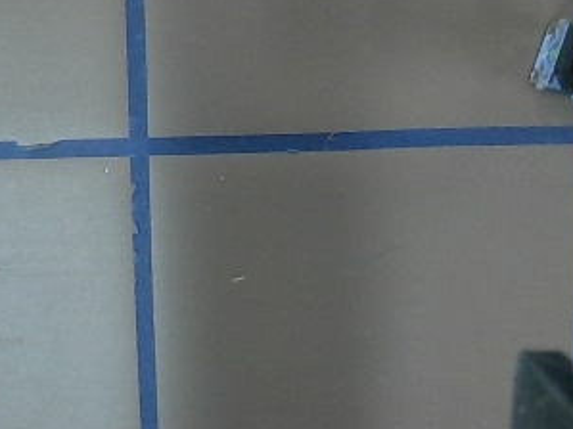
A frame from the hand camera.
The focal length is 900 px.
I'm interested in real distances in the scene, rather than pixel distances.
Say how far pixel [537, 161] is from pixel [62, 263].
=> about 10.0 in
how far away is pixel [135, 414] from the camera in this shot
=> about 19.4 in
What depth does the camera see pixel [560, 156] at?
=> about 19.1 in
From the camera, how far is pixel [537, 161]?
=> about 19.1 in
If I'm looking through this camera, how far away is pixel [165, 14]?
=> about 17.4 in
